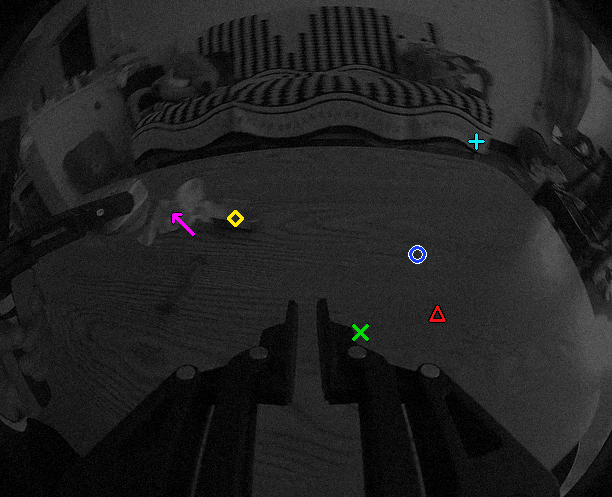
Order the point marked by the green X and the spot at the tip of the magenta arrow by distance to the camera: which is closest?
point marked by the green X
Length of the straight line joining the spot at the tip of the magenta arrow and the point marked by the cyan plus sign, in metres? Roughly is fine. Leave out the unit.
1.05
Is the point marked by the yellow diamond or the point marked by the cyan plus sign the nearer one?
point marked by the yellow diamond
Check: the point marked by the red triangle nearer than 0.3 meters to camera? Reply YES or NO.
YES
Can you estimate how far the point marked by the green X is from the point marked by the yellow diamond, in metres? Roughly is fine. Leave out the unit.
0.18
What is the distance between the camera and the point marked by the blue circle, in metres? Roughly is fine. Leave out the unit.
0.22
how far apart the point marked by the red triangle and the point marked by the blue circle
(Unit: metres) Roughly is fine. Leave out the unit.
0.07
